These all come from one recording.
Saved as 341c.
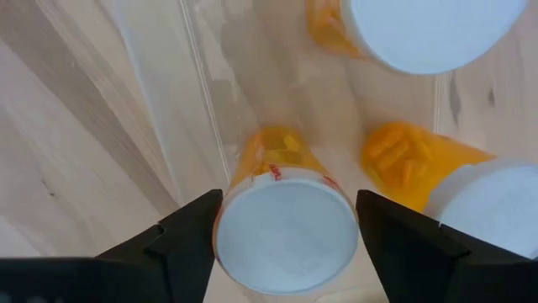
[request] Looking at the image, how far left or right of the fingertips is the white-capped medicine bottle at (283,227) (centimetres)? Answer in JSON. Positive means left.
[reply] {"left_cm": 0.5}
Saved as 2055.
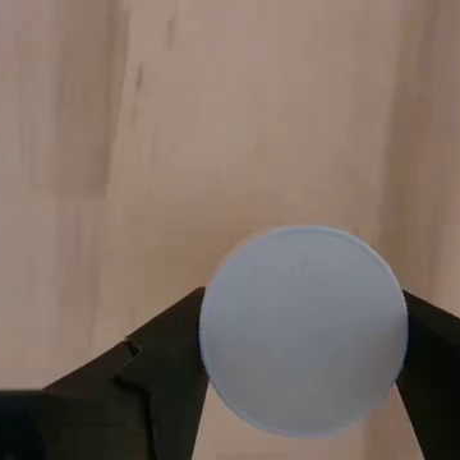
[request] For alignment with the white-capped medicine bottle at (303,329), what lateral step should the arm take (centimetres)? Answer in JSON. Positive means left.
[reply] {"left_cm": 0.2}
